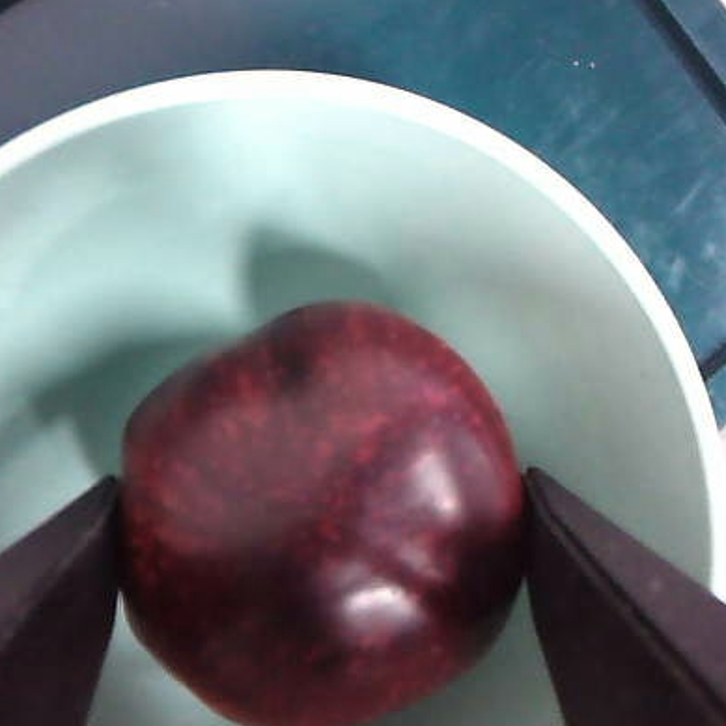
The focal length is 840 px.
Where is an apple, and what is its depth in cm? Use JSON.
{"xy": [321, 544], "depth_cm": 9.6}
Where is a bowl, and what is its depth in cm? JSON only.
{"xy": [181, 209], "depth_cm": 14.6}
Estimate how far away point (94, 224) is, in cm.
13.9
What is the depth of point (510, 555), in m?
0.106
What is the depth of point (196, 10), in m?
0.170
